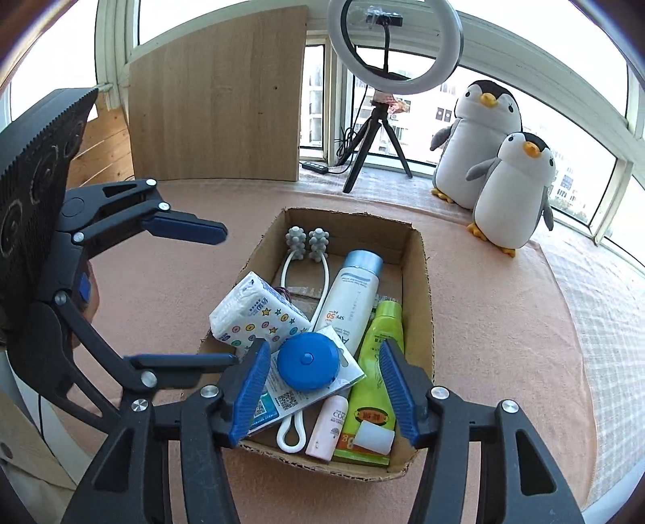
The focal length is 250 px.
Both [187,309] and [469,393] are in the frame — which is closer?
[469,393]

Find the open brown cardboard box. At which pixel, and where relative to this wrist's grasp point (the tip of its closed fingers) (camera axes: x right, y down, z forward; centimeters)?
[421, 282], offset (9.6, -3.3, 10.3)

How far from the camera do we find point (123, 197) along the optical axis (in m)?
0.11

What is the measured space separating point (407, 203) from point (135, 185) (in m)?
0.44

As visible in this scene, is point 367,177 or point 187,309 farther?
point 367,177

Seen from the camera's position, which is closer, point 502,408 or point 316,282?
point 502,408

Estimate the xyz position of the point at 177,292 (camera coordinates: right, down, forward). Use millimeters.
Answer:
(-194, 18, 289)

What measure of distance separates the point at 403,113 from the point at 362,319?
52.6cm

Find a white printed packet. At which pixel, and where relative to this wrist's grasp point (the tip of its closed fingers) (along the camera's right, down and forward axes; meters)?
[278,397], offset (-0.037, 0.059, 0.053)

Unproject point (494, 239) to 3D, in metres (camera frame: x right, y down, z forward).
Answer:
(0.294, -0.069, 0.352)

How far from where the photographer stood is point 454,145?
0.40 meters

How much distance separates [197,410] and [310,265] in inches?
10.05

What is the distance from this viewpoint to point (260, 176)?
1.663 ft

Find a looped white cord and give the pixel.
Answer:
(290, 433)

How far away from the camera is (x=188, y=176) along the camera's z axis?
1.768 feet

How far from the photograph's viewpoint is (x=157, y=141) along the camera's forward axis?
48.9 cm

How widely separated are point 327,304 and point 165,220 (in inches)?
6.61

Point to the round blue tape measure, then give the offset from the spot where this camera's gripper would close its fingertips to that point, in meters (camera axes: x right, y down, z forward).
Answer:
(310,360), offset (-0.011, 0.027, 0.056)

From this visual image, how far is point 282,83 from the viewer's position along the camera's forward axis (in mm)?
373

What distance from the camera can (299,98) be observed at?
389 mm

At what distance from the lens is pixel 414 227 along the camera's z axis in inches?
15.32
